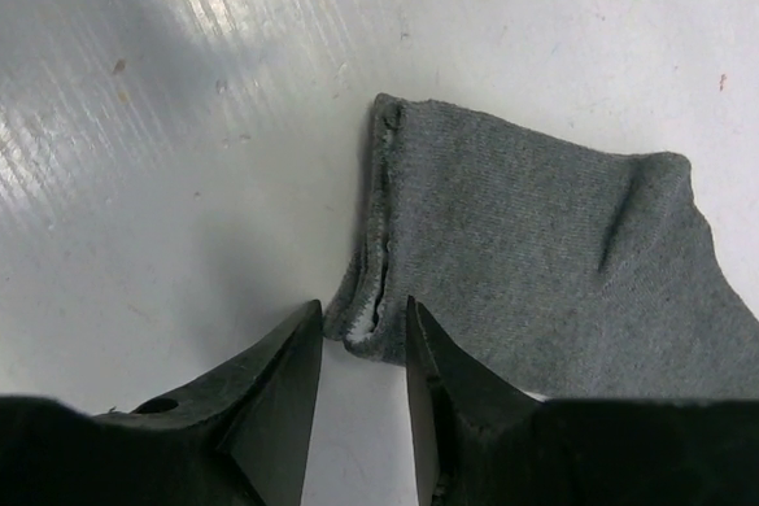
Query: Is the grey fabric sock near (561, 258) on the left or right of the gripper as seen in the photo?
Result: Relative to the gripper, the grey fabric sock near (561, 258) is on the right.
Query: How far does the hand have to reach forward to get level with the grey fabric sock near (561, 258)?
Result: Moving straight along its axis, the tool tip reaches the level of the grey fabric sock near (561, 258) after 0.027 m.
